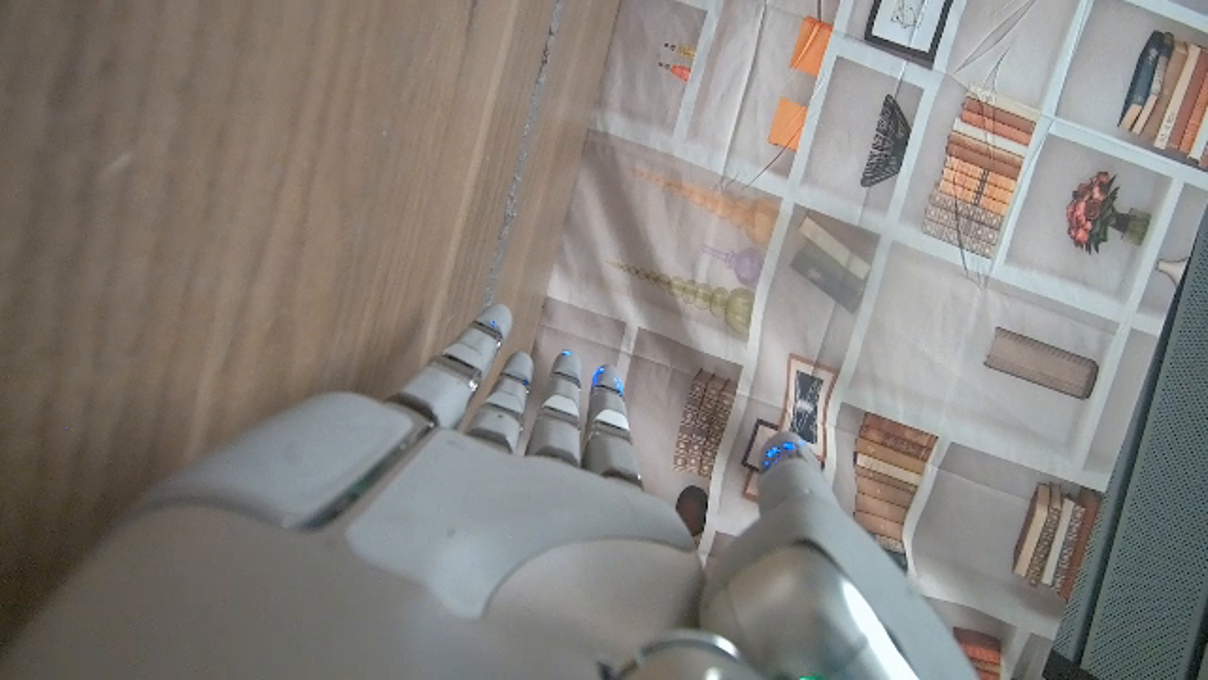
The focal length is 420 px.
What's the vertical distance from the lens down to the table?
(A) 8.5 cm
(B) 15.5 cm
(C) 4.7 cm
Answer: A
